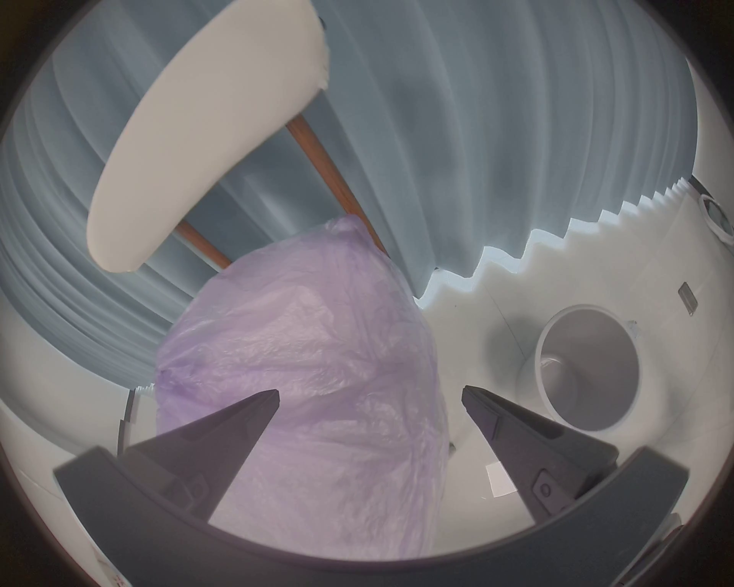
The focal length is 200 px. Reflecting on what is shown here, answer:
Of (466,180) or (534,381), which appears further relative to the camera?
(466,180)

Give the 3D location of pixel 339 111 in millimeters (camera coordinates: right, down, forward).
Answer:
(-49, -319, 270)

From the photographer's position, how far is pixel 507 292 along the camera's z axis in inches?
23.06

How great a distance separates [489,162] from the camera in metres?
0.418

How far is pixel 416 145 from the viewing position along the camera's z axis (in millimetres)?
383

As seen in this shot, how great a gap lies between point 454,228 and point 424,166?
192mm

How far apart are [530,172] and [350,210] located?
45.4 centimetres

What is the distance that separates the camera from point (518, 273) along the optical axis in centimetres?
59.9

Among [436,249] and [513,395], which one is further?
[436,249]

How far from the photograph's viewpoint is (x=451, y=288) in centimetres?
69.6

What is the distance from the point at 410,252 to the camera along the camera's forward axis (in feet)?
1.897

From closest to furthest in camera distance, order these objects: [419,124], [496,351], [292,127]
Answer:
[292,127] < [419,124] < [496,351]

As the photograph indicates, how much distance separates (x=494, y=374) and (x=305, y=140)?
2.262 ft

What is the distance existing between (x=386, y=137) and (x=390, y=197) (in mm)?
139

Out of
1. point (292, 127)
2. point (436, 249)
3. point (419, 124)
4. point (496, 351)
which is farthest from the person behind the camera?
point (436, 249)

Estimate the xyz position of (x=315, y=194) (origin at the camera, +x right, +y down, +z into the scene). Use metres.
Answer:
(-0.108, -0.206, 0.380)

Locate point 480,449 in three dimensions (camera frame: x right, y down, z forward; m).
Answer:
(0.291, 0.401, 0.380)

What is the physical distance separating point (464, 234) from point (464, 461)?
61.6 cm

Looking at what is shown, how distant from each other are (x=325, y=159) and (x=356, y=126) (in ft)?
0.340

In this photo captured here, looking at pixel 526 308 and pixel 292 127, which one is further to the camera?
pixel 526 308

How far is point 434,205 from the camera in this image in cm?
49.6

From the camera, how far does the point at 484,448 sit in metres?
0.376

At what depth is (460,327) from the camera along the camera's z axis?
60.0cm
